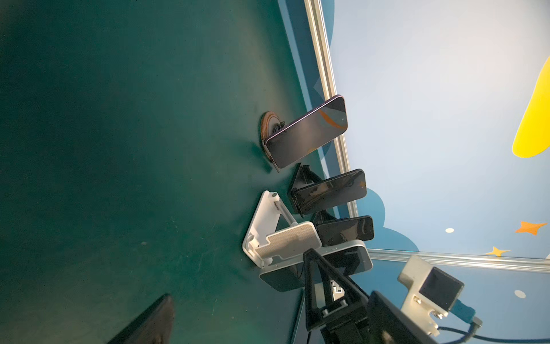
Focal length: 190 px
the phone located at column 323, row 123 offset from the fingertips along pointing direction - 26.1 cm
the phone located at column 323, row 123 vertical alignment error from the gripper axis, hand camera - 2.7 cm up
TCP lateral offset to the phone located at column 323, row 123 - 8.6 cm to the right
